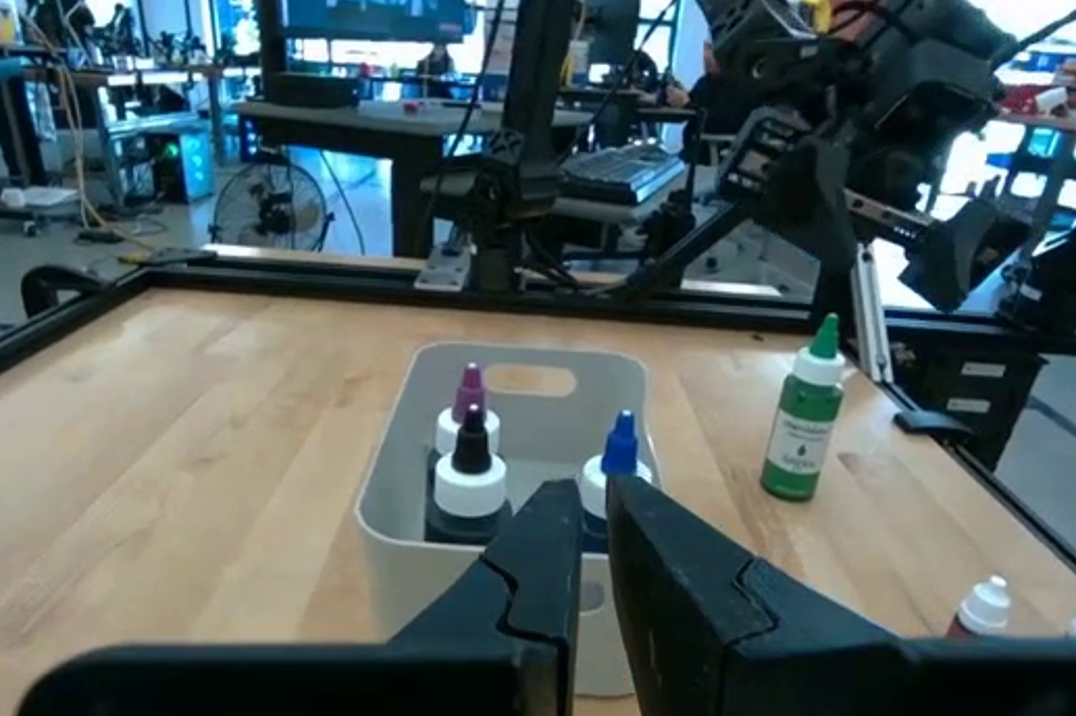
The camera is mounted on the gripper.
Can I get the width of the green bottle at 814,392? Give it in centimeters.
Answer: Roughly 3.3 centimeters.
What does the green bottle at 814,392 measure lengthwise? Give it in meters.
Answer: I'd guess 0.119 meters.
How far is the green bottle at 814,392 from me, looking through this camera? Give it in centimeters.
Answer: 40.6 centimeters.
